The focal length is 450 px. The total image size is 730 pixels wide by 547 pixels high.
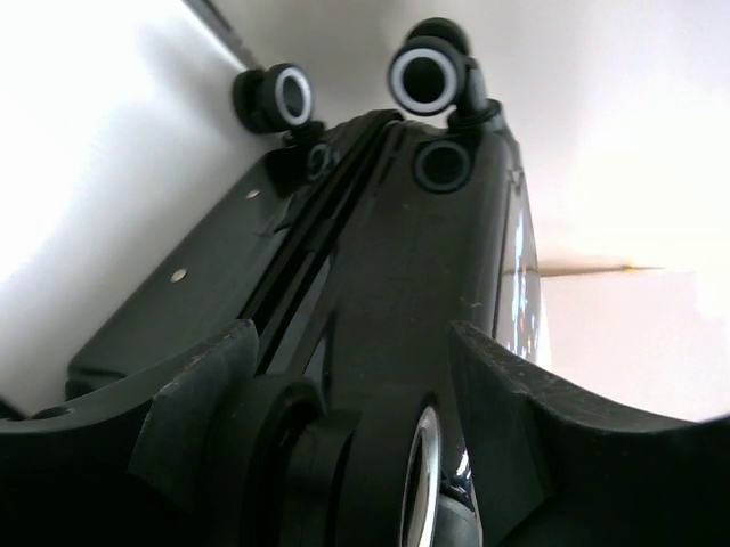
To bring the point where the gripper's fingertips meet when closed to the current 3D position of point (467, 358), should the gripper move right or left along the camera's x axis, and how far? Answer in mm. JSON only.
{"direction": "right", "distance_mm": 32}

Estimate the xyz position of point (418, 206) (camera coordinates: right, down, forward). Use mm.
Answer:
(32, -47, 284)

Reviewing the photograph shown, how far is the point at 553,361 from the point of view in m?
0.816

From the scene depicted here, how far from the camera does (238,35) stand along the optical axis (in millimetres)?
382

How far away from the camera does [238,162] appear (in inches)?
14.77

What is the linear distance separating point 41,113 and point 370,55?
0.860 ft

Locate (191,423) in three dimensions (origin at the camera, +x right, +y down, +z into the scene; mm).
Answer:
(-37, 30, 92)

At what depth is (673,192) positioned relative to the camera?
1.826 ft

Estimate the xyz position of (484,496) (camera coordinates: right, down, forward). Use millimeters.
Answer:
(27, 50, 103)

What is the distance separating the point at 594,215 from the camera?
25.24 inches

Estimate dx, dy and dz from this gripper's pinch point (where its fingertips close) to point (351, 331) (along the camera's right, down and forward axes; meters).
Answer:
(-0.002, 0.009, 0.075)

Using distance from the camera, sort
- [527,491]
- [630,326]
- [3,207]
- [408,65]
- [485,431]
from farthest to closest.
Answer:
[630,326], [408,65], [3,207], [485,431], [527,491]

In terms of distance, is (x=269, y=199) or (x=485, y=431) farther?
(x=269, y=199)

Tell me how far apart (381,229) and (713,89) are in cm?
34.3

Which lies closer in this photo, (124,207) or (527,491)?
(527,491)

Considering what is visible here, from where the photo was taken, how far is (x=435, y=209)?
0.279 meters

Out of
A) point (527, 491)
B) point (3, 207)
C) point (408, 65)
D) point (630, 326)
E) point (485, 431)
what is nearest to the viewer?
point (527, 491)

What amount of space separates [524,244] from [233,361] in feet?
0.899

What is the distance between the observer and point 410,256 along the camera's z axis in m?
0.254

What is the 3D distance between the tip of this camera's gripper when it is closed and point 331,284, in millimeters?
104

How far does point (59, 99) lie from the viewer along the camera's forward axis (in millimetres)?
246

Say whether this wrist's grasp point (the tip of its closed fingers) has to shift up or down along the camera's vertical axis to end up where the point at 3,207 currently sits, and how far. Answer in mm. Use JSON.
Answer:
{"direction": "up", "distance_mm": 52}

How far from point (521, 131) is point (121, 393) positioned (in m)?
0.474

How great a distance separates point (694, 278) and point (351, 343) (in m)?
0.789

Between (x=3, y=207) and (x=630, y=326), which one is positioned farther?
(x=630, y=326)

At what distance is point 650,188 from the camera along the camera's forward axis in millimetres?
556

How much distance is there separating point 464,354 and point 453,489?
7.2 cm
